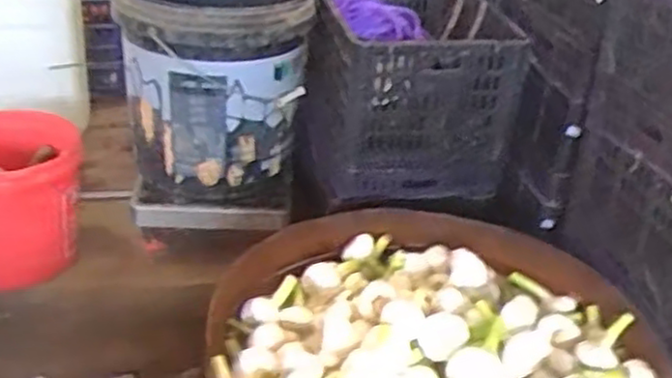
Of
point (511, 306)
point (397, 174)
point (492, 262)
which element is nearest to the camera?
point (511, 306)

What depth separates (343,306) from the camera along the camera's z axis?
1.00 meters

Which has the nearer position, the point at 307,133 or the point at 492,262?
the point at 492,262

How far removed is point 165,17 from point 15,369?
0.77 meters

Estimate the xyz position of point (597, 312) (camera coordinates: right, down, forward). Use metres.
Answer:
(0.381, 0.180, 1.067)

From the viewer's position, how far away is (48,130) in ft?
4.43

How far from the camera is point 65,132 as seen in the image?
4.372 ft

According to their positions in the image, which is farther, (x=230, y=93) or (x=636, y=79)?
(x=230, y=93)

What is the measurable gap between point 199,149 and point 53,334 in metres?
0.46

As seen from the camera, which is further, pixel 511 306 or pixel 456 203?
pixel 456 203

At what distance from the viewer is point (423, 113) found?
1.25 meters

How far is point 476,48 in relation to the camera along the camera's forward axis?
1.17 metres

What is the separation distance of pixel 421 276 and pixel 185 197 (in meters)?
0.49

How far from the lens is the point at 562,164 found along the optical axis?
4.238 ft

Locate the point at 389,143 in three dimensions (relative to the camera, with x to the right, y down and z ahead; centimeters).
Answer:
(9.3, -8.0, 127.3)

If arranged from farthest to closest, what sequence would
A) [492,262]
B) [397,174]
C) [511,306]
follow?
[397,174] > [492,262] > [511,306]

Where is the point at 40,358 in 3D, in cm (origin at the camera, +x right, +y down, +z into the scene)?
(-58.0, 33.2, 141.6)

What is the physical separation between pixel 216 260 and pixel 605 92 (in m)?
0.75

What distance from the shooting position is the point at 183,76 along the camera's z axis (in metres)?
1.25

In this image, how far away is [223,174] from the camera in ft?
4.50

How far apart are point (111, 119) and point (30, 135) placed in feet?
1.68

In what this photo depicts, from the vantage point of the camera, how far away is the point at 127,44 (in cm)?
129.5

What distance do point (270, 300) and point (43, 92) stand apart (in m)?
1.03
